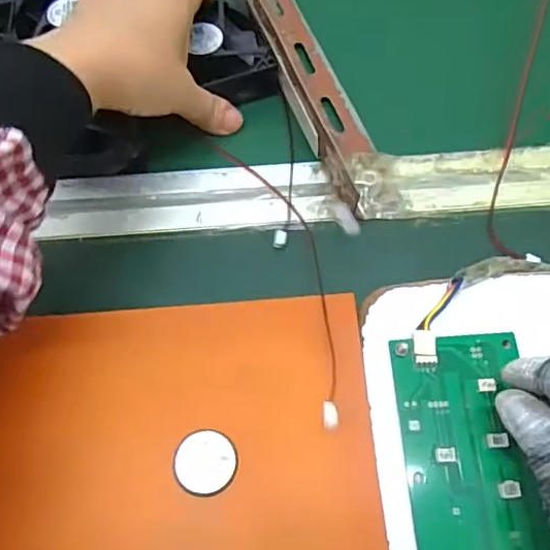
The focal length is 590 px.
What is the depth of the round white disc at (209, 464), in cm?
27.6
